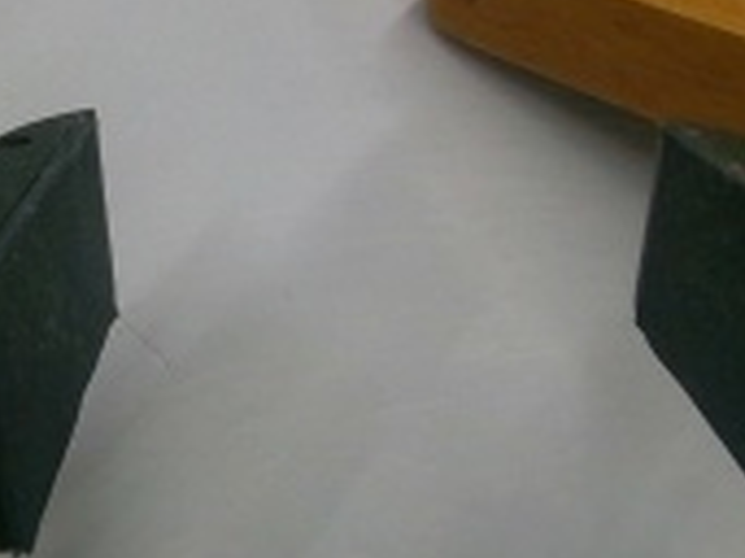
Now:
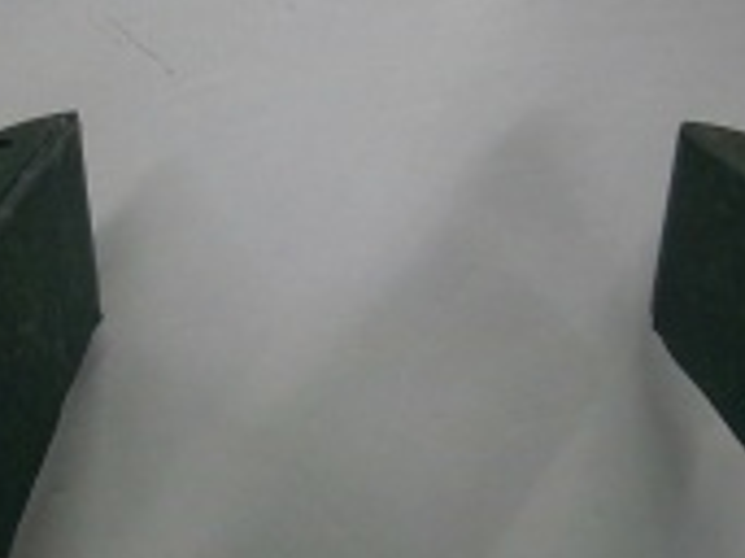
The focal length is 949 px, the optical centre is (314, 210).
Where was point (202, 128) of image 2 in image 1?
[210, 426]
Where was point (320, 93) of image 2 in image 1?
[323, 387]
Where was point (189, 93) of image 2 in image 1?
[197, 387]
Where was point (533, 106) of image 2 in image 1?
[526, 400]
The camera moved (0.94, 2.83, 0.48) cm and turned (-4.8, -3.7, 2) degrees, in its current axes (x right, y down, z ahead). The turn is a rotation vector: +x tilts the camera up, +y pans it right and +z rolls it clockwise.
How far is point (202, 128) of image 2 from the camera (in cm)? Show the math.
Match in image 1: (210, 426)
Lens distortion: small
Corrected for the turn = (210, 426) rotated by (4.8, 3.7, -2) degrees = (279, 345)
Disparity in y = 345 - 128 = 217 px
Pixels from centre = 345 - 210 = 135 px
Depth = (focal length · move down - pixels from centre · move ahead) / disparity = (949 · 2.83 - 135 · 0.48) / 217 = (2685.67 - 64.8) / 217 = 2620.87 / 217 = 12.1 cm
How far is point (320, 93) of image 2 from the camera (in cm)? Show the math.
Match in image 1: (323, 387)
Lens distortion: small
Corrected for the turn = (323, 387) rotated by (4.8, 3.7, -2) degrees = (389, 305)
Disparity in y = 305 - 93 = 212 px
Pixels from centre = 305 - 210 = 95 px
Depth = (focal length · move down - pixels from centre · move ahead) / disparity = (949 · 2.83 - 95 · 0.48) / 212 = (2685.67 - 45.6) / 212 = 2640.07 / 212 = 12.5 cm
